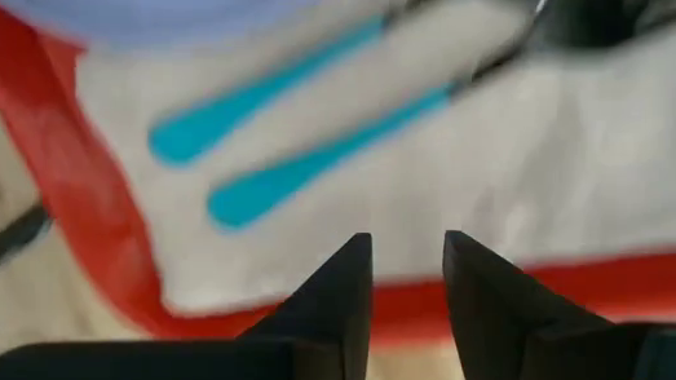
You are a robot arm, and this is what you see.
quick q: pixel <535, 40> under 230 millimeters from the cam?
[A] Yes
[B] No

A

How far back from the lens is pixel <347, 184>?
[A] 250 millimeters
[B] 674 millimeters
[C] 411 millimeters
[D] 153 millimeters

D

For this image, is pixel <627, 212> less than 60 millimeters away from the camera?
[A] No
[B] Yes

A

From the camera, how far is pixel <657, 27>?
[A] 28 millimeters
[B] 210 millimeters
[C] 55 millimeters
[D] 108 millimeters

D

nearer the camera? pixel <494, 287> or pixel <20, 274>
[A] pixel <20, 274>
[B] pixel <494, 287>

B

